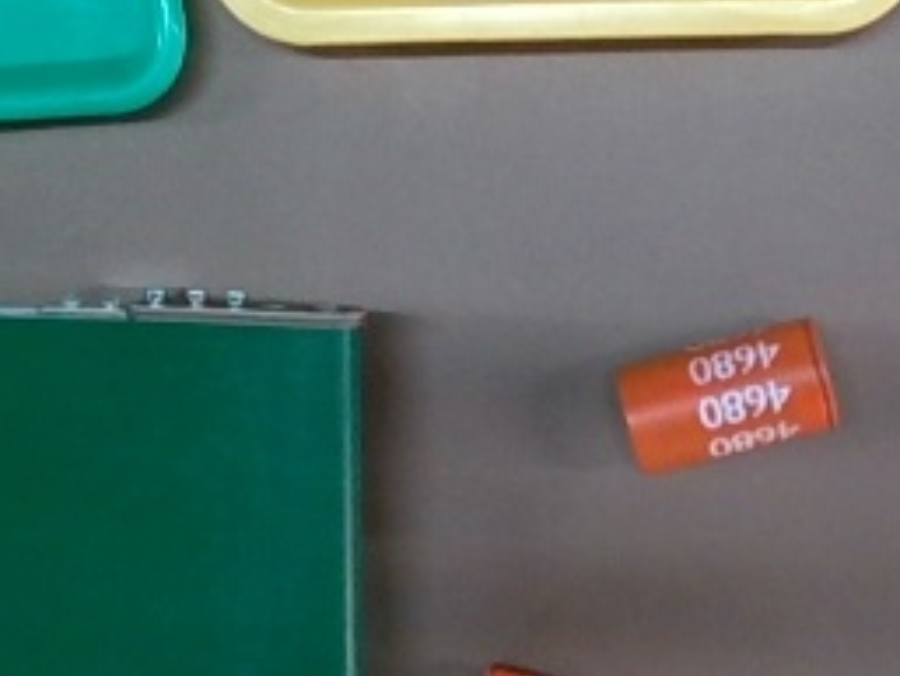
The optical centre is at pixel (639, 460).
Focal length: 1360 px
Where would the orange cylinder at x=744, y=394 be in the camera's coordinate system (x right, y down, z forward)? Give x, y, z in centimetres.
[4.0, -2.6, 51.8]

